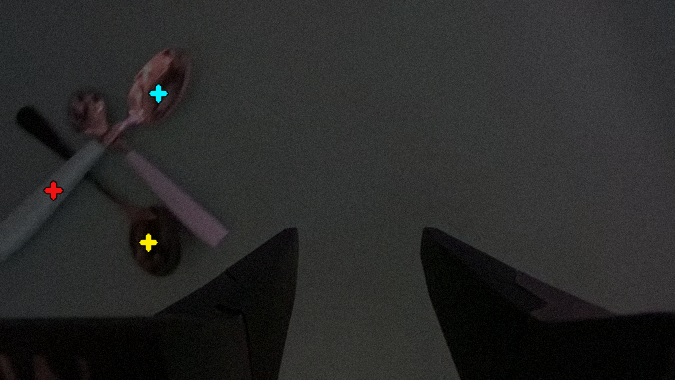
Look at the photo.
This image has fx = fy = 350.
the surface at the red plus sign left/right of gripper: Left.
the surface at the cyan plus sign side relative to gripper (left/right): Left.
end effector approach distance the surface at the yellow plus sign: 9 cm.
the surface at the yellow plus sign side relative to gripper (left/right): Left.
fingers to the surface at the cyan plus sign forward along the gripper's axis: 14 cm.
